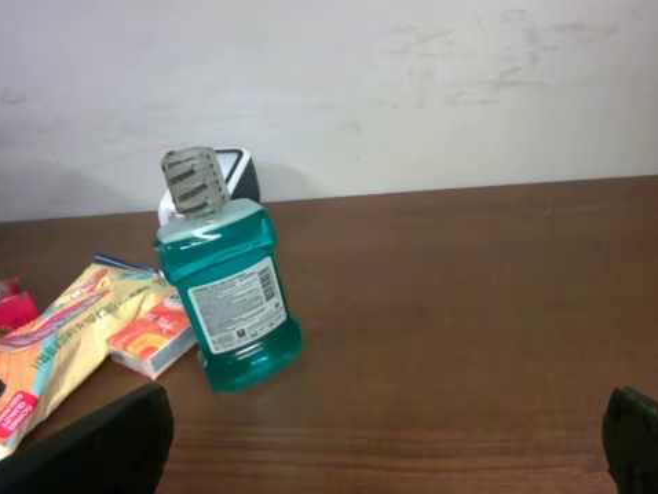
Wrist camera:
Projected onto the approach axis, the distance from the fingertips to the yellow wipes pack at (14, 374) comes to 168 millimeters.
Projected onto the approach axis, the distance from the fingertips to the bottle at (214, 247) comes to 181 millimeters.
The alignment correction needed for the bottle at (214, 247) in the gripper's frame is 109 millimeters to the left and 46 millimeters down.
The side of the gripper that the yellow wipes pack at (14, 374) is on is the left.
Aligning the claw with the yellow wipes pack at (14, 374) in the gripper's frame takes 259 millimeters to the left and 138 millimeters down.
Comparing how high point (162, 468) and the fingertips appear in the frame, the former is lower.
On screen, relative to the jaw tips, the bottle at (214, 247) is higher.
